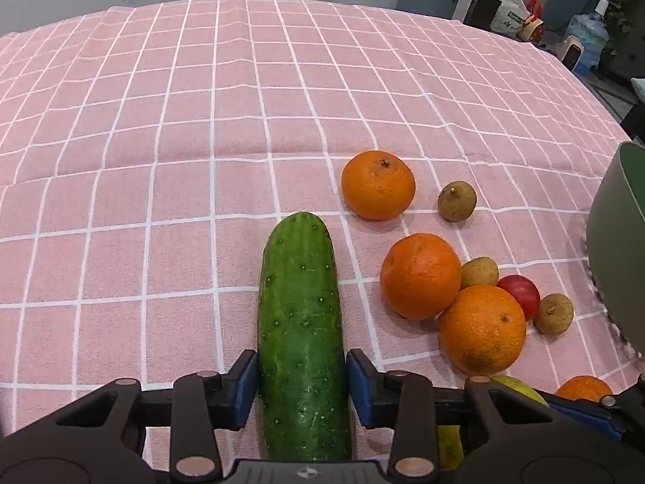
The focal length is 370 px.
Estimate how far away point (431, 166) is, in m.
0.270
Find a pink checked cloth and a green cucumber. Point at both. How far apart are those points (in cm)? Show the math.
Pink checked cloth: at (155, 136), depth ~ 24.9 cm
Green cucumber: at (302, 331), depth ~ 14.1 cm
Gap in the image plane ~ 16.6 cm
Depth gap = 24.9 - 14.1 = 10.8 cm
Straight-line distance = sqrt(gap in the image plane**2 + depth gap**2) = sqrt(16.6**2 + 10.8**2) = 19.8 cm
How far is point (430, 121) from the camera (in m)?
0.302
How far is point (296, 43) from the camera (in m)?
0.350
